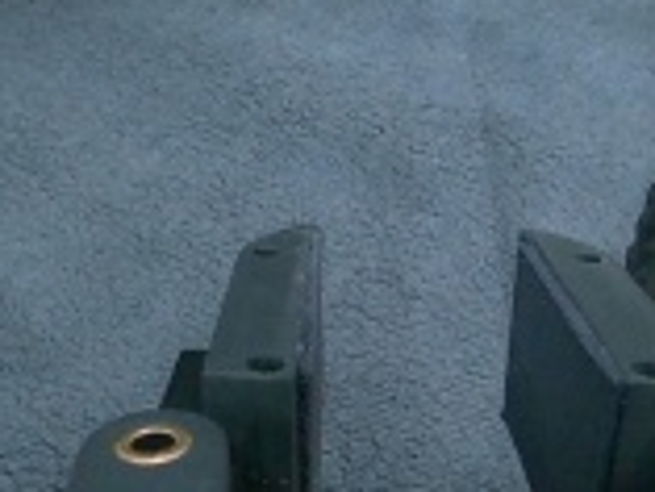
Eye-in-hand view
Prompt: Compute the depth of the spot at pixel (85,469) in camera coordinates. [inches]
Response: 3 inches

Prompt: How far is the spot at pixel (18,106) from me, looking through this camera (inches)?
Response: 7 inches

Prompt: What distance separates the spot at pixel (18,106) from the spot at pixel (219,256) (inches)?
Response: 2 inches

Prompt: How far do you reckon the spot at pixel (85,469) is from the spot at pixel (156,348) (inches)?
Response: 3 inches

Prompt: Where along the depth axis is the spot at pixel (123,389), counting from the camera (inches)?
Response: 6 inches

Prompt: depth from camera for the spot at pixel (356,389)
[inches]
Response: 6 inches

